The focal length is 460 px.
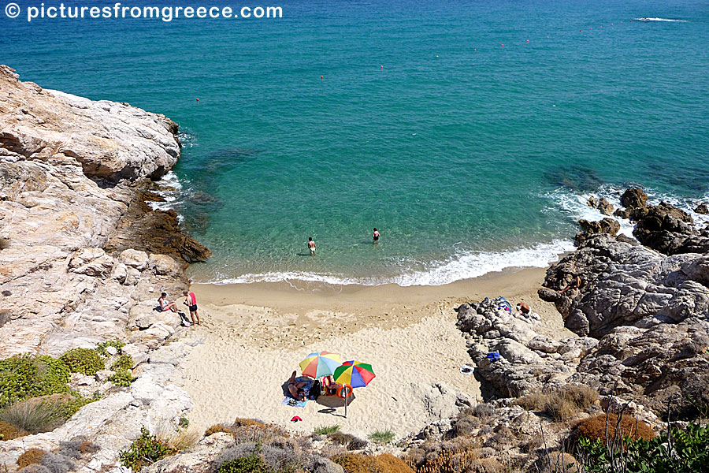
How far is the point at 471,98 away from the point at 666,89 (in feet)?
67.0

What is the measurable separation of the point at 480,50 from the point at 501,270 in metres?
50.4

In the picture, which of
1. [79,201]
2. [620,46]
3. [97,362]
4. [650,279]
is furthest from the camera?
[620,46]

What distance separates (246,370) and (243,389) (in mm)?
1069

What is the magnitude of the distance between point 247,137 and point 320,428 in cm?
3007

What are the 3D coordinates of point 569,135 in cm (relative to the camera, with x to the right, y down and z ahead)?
(1797, -847, 3816)

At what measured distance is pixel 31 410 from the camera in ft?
36.6

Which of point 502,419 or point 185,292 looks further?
point 185,292

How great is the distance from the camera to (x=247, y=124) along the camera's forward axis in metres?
41.4

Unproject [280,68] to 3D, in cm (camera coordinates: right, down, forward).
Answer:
(-910, -2057, 5575)

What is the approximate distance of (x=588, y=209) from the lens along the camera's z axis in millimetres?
28547

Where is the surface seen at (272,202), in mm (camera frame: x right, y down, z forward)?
(-5346, -2247, 29891)

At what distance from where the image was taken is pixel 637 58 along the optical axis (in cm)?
5844

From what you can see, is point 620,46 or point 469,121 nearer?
point 469,121

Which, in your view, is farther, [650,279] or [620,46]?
[620,46]

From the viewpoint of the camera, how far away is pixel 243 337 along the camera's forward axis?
18.6 metres

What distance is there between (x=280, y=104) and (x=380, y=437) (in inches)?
1503

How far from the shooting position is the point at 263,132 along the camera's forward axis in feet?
131

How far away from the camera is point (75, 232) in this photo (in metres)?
20.5

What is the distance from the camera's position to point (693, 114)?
41.1 meters

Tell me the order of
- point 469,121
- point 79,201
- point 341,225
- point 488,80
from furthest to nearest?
point 488,80
point 469,121
point 341,225
point 79,201

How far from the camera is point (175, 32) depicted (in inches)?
2980

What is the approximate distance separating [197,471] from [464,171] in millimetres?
28049
